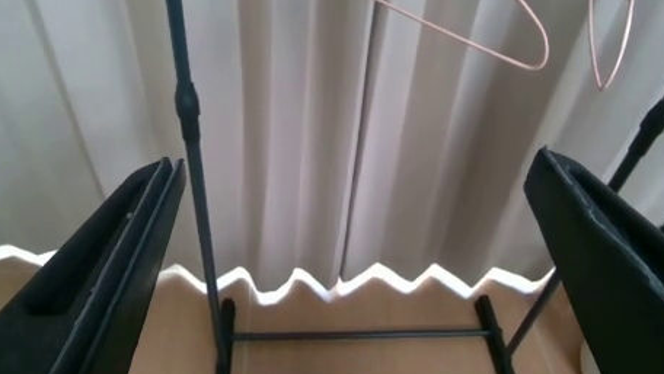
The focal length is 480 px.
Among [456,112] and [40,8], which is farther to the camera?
[456,112]

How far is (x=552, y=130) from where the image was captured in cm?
109.4

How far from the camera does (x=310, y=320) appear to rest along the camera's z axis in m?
1.360

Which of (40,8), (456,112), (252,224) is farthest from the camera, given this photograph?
(252,224)

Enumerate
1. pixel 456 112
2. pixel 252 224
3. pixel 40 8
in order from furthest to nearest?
pixel 252 224 → pixel 456 112 → pixel 40 8

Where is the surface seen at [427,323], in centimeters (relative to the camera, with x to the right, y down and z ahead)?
(27.5, 39.8, 138.4)

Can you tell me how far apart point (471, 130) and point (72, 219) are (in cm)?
104.7

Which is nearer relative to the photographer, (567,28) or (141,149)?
(567,28)

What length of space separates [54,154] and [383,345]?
0.974m

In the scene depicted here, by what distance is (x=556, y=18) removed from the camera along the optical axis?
0.917 metres

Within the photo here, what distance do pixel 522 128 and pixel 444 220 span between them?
13.87 inches

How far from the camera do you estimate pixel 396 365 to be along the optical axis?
1280mm

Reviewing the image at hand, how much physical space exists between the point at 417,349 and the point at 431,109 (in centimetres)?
67.8

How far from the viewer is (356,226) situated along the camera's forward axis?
1.252 metres

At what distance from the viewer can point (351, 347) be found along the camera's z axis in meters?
1.310

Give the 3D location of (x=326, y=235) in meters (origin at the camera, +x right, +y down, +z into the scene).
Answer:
(-0.015, 0.128, 1.273)

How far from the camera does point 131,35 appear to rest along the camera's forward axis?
0.900 meters

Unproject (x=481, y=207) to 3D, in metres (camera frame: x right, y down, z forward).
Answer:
(0.397, 0.054, 1.281)

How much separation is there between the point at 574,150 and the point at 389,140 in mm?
458

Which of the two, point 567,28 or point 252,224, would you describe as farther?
point 252,224

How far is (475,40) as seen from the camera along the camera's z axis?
3.052 feet

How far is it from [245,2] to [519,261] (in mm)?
1106

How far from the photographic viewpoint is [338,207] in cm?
118.4
